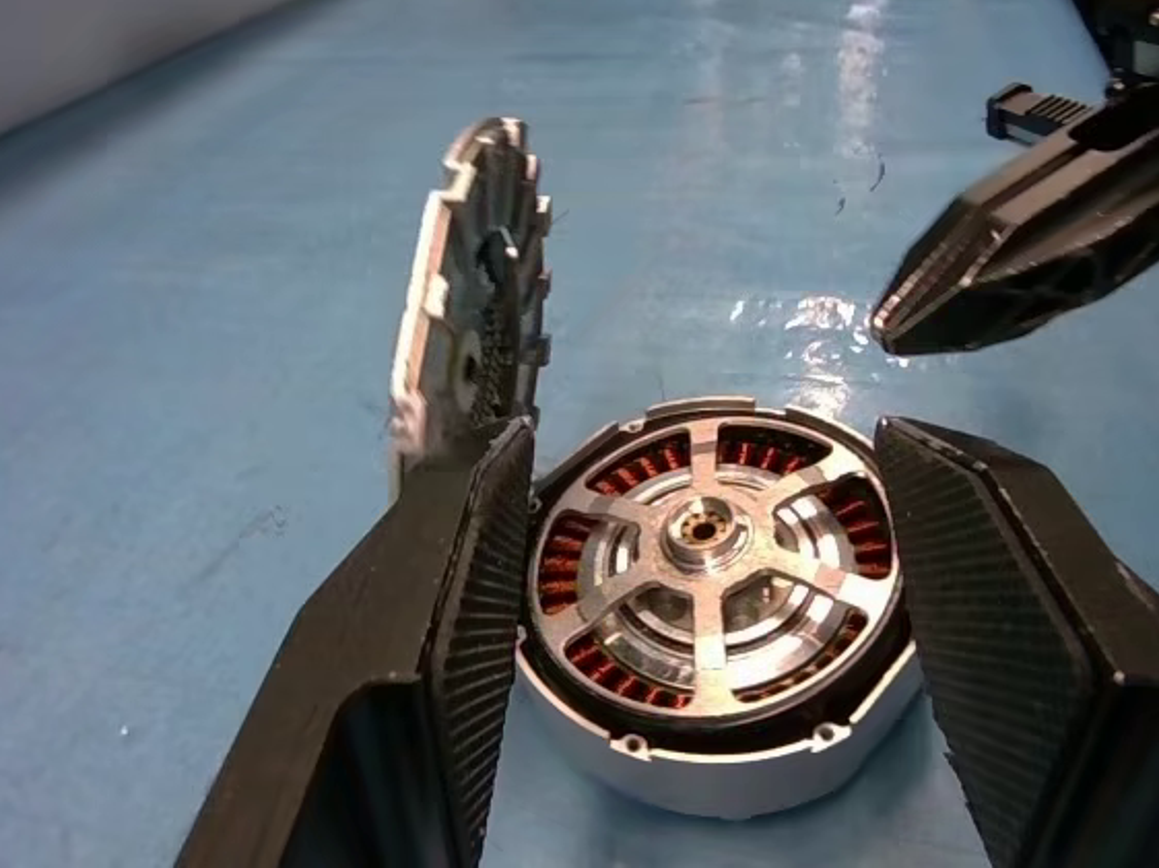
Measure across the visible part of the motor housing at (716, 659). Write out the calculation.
Real size ≈ 9.7 cm
Opposite edges: (674, 403), (743, 818)
Size in pixels = √((743 − 674)² + (818 − 403)²) = 421 px
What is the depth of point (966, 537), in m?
0.081
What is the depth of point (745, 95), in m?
0.451
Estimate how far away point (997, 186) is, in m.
0.165
